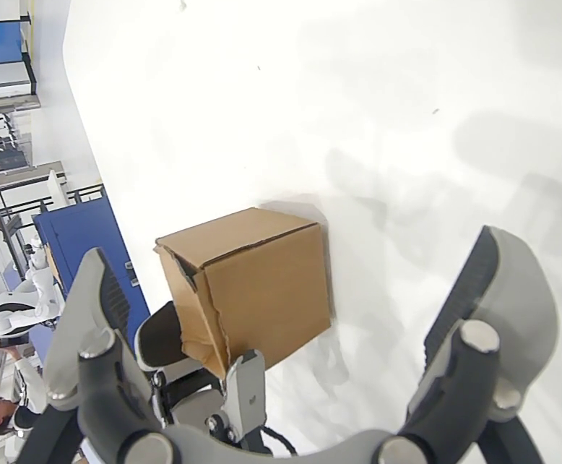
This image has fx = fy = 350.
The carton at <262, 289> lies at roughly 20.0 cm from the camera.
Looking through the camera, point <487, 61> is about 12.8 cm away.
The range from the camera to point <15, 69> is 462.7 cm.
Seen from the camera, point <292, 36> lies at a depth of 19.5 cm.
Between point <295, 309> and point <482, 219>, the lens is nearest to point <482, 219>.
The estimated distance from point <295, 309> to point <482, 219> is 11.7 cm.
